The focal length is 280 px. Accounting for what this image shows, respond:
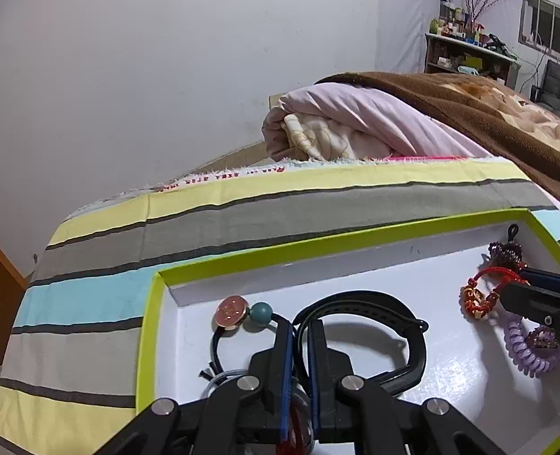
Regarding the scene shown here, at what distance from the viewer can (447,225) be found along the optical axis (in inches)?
6.26

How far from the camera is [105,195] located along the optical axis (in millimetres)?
944

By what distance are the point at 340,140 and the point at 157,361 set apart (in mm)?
454

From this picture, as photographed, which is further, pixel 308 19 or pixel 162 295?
pixel 308 19

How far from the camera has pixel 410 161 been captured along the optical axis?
26.8cm

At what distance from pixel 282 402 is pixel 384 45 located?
75.67 inches

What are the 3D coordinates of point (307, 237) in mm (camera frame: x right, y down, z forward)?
(20, 7, 195)

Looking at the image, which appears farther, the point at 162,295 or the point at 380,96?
the point at 380,96

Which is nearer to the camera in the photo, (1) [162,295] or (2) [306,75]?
(1) [162,295]

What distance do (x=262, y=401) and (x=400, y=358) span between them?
9.2 cm

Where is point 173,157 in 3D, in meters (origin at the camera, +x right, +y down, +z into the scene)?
(-0.441, -0.296, 1.065)

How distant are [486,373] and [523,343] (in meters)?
0.033

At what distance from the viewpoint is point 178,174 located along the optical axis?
43.99 inches

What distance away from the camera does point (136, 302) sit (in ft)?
0.543

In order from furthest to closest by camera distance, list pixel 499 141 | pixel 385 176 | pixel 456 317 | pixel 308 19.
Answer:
1. pixel 308 19
2. pixel 499 141
3. pixel 385 176
4. pixel 456 317

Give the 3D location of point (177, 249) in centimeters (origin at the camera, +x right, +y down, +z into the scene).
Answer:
(-7.8, 1.5, 19.9)

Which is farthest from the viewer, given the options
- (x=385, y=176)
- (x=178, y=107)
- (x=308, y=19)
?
(x=308, y=19)

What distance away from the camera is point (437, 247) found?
6.58 inches

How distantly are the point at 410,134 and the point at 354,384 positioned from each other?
0.427m

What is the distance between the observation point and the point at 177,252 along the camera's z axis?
19.6cm

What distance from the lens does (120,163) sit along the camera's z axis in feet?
3.047

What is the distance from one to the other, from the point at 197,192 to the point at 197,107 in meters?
0.925

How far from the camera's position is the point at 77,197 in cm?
86.6
